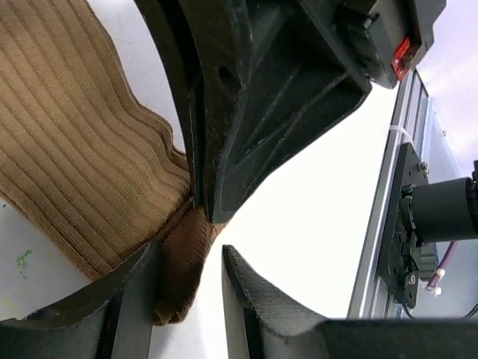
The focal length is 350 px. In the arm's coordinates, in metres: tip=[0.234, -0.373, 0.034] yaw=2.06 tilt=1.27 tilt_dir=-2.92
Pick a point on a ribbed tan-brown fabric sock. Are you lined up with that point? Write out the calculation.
Ribbed tan-brown fabric sock: pixel (29, 103)
Spot straight below the gripper: (182, 251)
Gap right in the picture ≈ -0.068 m
Gap up in the picture ≈ 0.051 m
Picture right, in the arm's axes = (cos(yaw), sin(yaw)) = (cos(2.06), sin(2.06)) = (-0.470, 0.883)
Picture up, in the arm's axes = (-sin(yaw), cos(yaw)) = (-0.883, -0.470)
Move = gap right × picture right + gap up × picture up = -0.068 × (-0.470, 0.883) + 0.051 × (-0.883, -0.470) = (-0.013, -0.084) m
New position = tip + move = (0.234, -0.373) + (-0.013, -0.084) = (0.221, -0.457) m
Distance to move = √((-0.013)² + (-0.084)²) = 0.085 m
Lined up (within 0.02 m)? 0.085 ≥ 0.02, so no
